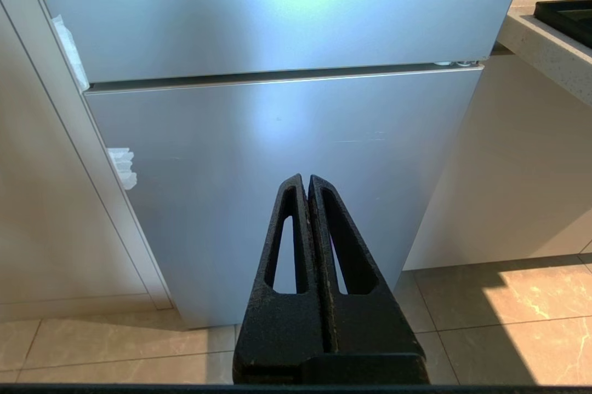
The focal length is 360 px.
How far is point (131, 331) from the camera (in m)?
1.10
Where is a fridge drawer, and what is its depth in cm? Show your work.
Location: (144, 39)
Opposite edges: (74, 41), (494, 41)
Span in pixels = 494 - 74 = 420 px
Physical span: about 59.2 cm
Distance = focal length * physical span / span in pixels = 360 * 59.2 / 420 = 50.7 cm
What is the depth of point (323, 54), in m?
0.51
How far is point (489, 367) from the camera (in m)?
0.99
